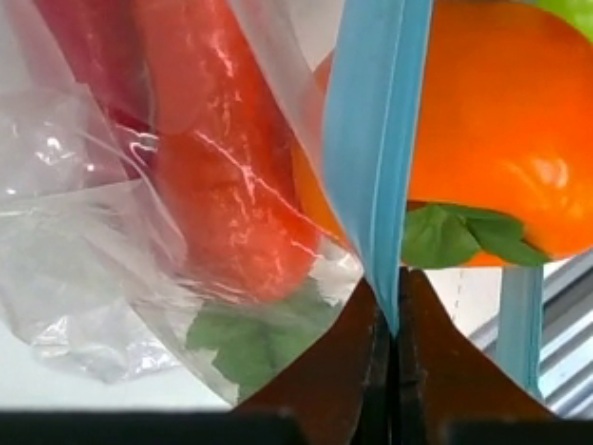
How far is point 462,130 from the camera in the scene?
0.148 meters

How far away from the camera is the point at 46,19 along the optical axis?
21.1 cm

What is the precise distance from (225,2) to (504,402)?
0.140m

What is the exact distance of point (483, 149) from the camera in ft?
0.482

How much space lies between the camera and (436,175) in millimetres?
154

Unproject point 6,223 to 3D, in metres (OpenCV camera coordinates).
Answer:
(-0.095, 0.000, 0.262)

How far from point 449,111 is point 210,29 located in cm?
7.3

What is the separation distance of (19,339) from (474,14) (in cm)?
22.2

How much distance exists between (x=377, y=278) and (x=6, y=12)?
0.500ft

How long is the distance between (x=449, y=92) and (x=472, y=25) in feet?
0.055

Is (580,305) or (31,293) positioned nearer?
(31,293)

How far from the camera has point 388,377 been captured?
95 mm

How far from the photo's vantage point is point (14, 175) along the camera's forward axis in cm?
24.6

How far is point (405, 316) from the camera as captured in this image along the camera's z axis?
0.372ft

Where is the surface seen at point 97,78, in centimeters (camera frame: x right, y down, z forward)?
(-5.3, -3.9, 21.0)

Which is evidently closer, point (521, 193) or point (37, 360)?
point (521, 193)

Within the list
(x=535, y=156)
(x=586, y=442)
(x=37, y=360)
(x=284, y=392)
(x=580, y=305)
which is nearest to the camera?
(x=586, y=442)

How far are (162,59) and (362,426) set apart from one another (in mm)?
143

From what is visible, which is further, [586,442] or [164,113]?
[164,113]

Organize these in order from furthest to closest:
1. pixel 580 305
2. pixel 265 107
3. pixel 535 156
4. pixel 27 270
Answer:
1. pixel 580 305
2. pixel 27 270
3. pixel 265 107
4. pixel 535 156

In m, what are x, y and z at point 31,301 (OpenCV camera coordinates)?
(-0.094, 0.028, 0.284)

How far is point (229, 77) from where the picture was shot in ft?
0.627

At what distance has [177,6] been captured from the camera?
193mm
